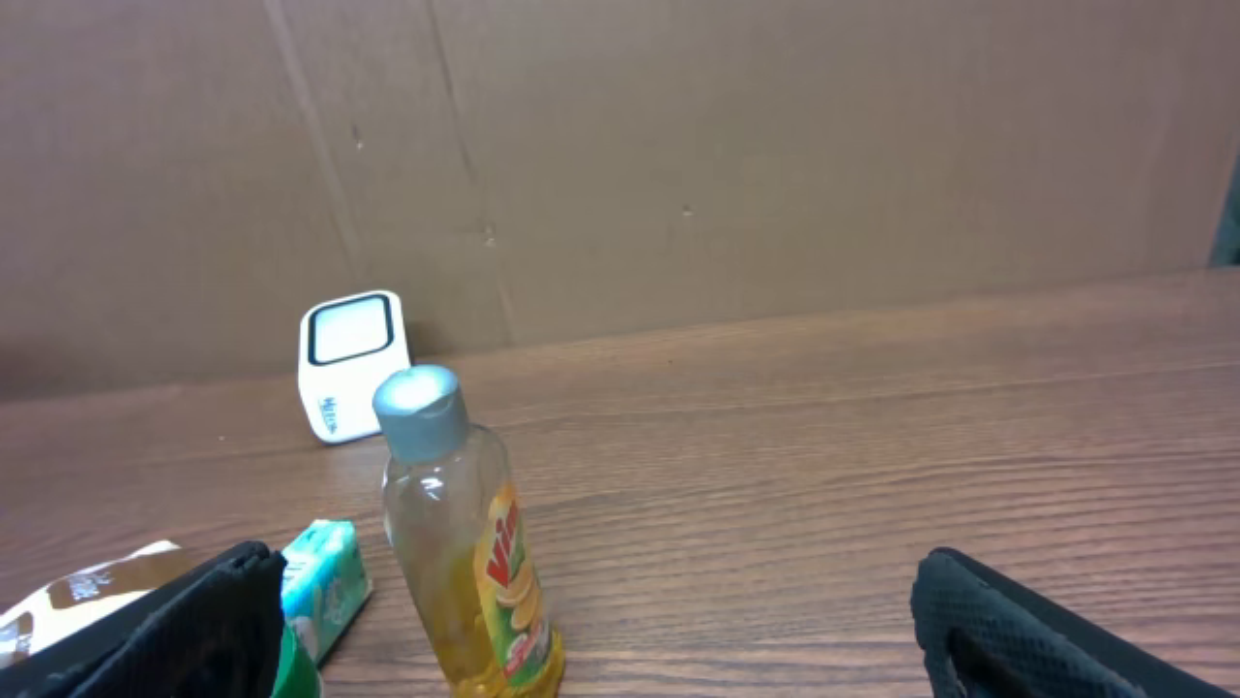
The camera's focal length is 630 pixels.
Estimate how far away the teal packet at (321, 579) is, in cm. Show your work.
True span ≈ 5.8 cm
Opposite edges: (306, 529), (339, 635)
Span in pixels = sqrt((339 - 306)^2 + (635 - 529)^2) = 111 px
Depth = focal length * true span / span in pixels = 630 * 5.8 / 111 = 32.9 cm
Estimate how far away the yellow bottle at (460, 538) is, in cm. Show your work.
True span ≈ 4.9 cm
Opposite edges: (398, 557), (523, 520)
Span in pixels = sqrt((523 - 398)^2 + (557 - 520)^2) = 130 px
Depth = focal length * true span / span in pixels = 630 * 4.9 / 130 = 23.7 cm
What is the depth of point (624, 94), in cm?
54.4
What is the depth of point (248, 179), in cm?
60.8
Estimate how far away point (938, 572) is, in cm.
8.8
